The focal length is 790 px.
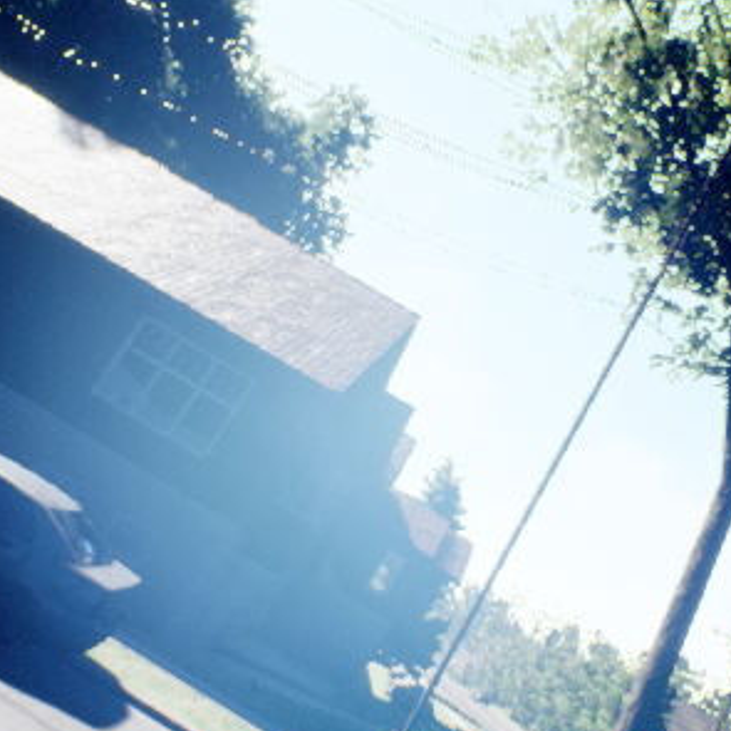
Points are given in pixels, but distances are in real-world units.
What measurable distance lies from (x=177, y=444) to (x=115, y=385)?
17633 mm

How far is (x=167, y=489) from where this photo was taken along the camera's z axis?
16751 mm

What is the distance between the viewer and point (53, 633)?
8.74 m

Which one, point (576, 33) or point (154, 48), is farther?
point (154, 48)

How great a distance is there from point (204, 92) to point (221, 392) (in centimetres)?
2198

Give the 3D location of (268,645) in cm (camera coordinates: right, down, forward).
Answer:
(-409, 1221, 3361)

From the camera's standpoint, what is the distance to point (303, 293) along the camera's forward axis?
21.1 metres

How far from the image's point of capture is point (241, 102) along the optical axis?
42.0 m

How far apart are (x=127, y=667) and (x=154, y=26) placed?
3953 cm

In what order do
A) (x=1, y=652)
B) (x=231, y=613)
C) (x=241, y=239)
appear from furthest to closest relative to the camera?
(x=231, y=613)
(x=241, y=239)
(x=1, y=652)

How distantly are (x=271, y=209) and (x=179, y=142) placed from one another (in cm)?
665

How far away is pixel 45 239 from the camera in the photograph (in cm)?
1838

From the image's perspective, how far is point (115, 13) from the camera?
39.6 metres

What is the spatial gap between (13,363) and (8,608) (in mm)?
9863

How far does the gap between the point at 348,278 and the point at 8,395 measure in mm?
9941

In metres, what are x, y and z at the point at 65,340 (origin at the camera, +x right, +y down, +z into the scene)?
(-6.44, -0.44, 17.69)

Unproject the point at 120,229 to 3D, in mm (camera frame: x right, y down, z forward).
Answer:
(-5760, -3132, 19568)

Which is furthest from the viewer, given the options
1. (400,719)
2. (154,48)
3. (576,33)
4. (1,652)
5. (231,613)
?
(154,48)

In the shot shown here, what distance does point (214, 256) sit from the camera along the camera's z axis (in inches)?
812

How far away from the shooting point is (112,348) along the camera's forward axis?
17651 mm

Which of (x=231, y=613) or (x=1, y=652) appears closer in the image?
(x=1, y=652)

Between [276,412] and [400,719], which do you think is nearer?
[276,412]

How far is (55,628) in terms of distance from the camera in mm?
8745
